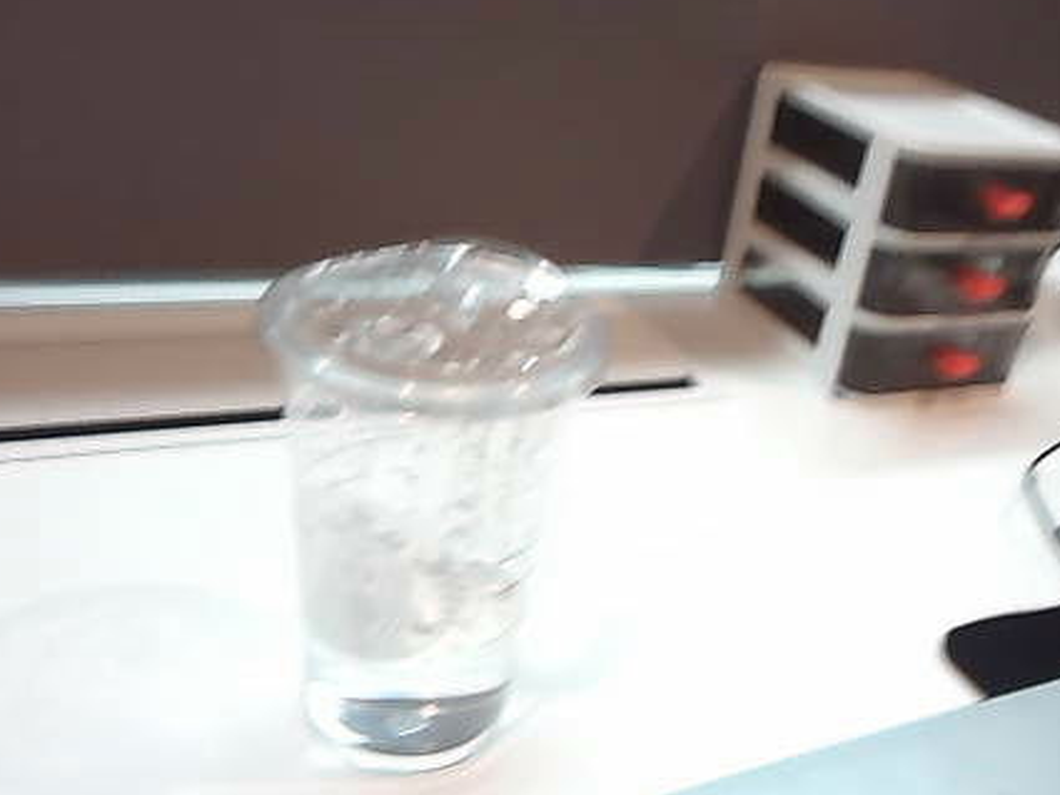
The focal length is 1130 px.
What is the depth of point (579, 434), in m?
0.569
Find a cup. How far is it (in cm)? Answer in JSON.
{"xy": [435, 360], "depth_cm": 29.5}
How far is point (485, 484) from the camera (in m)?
0.306
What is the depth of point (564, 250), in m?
0.708
